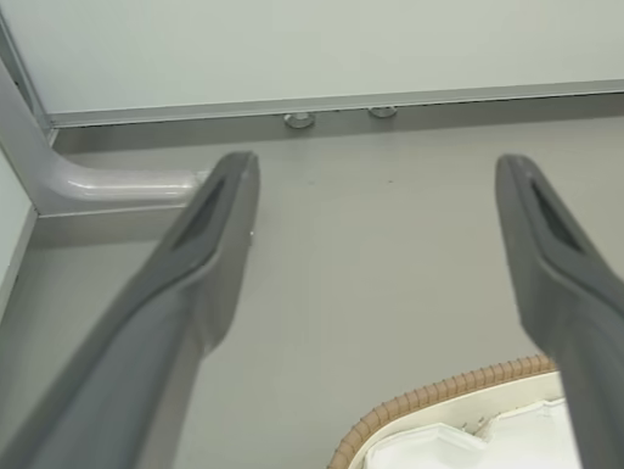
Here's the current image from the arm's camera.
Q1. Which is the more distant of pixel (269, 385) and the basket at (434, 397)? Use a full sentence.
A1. Of the two, pixel (269, 385) and the basket at (434, 397), the farther is pixel (269, 385).

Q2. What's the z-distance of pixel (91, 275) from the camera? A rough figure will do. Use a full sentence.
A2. In camera coordinates, pixel (91, 275) has a depth of 64 cm.

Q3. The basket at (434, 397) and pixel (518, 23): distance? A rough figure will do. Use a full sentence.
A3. The straight-line distance between the basket at (434, 397) and pixel (518, 23) is 43 cm.

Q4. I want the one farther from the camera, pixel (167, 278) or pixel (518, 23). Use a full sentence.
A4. Ranking pixel (167, 278) and pixel (518, 23) by depth, the farther comes out as pixel (518, 23).

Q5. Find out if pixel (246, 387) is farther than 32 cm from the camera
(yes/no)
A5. yes

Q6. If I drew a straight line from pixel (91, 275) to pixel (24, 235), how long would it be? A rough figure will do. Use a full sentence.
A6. Taking depth into account, pixel (91, 275) and pixel (24, 235) are 9 cm apart.

